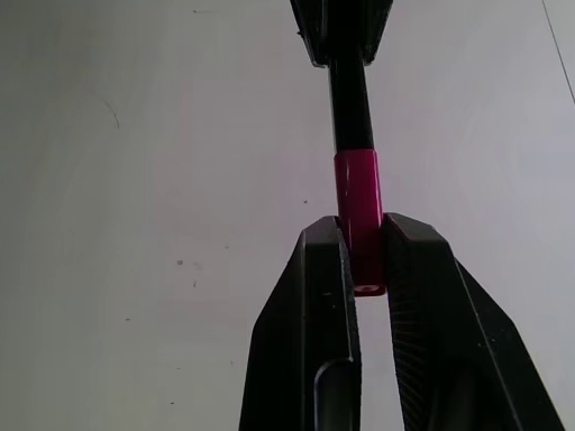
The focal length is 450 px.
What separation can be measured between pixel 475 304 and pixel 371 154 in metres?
0.046

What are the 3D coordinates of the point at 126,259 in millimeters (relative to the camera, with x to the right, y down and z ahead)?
(-60, 17, 166)

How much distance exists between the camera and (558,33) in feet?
1.132

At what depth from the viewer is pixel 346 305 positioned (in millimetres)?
67

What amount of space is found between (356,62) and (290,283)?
6.1 cm

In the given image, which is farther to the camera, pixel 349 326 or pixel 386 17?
pixel 386 17

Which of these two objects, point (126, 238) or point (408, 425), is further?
point (126, 238)

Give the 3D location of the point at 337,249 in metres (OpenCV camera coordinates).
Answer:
(0.009, 0.006, 0.077)

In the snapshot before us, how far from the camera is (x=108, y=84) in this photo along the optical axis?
0.190 meters

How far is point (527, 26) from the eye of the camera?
0.333 metres

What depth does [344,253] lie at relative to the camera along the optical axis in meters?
0.081

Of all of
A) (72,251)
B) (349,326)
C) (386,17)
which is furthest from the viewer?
(72,251)

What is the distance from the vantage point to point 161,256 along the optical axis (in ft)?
0.561

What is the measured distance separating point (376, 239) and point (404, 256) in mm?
19

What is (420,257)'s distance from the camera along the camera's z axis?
7.4 centimetres

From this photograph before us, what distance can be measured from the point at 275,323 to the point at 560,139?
0.297 m

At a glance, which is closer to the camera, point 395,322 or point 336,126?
point 395,322

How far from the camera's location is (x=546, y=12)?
35.1cm

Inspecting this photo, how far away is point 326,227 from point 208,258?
0.095 m

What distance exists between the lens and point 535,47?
0.324 metres

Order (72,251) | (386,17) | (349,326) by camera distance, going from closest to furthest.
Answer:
(349,326) < (386,17) < (72,251)

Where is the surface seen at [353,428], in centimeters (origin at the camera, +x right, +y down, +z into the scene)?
(0.9, 3.0, 6.2)
